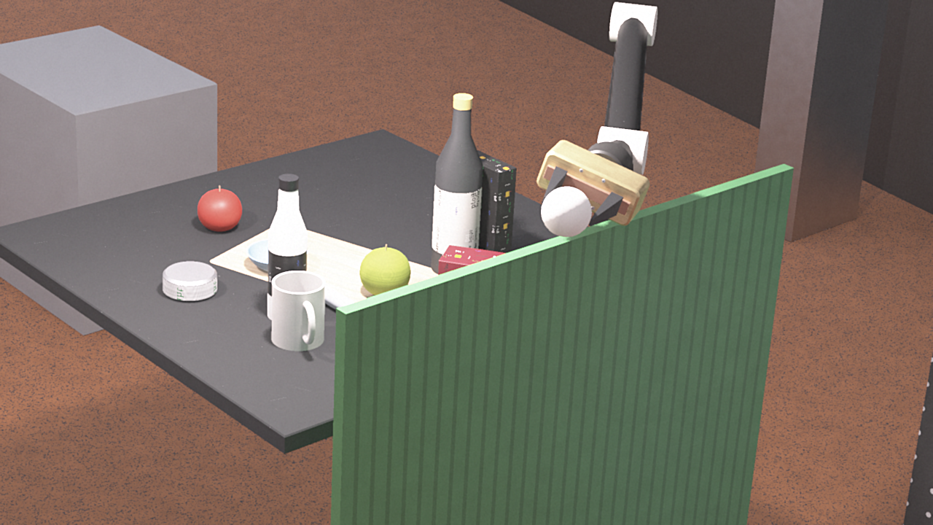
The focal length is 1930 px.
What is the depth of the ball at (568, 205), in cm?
250.9
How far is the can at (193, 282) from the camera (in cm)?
300.2
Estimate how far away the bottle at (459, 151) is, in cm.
318.7
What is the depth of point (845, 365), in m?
4.824
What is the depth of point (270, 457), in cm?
427.5
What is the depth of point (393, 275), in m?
3.035
